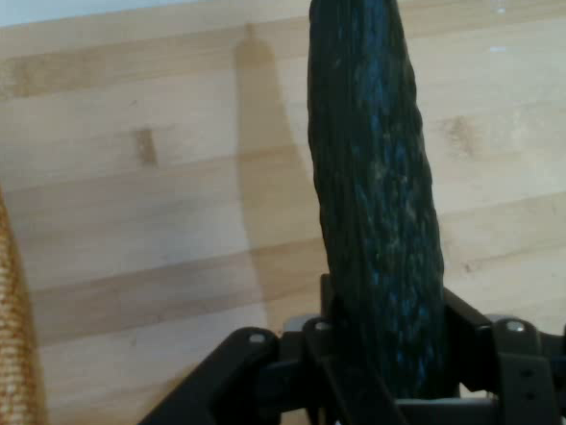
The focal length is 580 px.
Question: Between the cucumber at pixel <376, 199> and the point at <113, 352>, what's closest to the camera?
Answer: cucumber at pixel <376, 199>

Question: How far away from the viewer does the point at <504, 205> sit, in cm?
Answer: 27.6

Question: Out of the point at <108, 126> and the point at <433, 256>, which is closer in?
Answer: point at <433, 256>

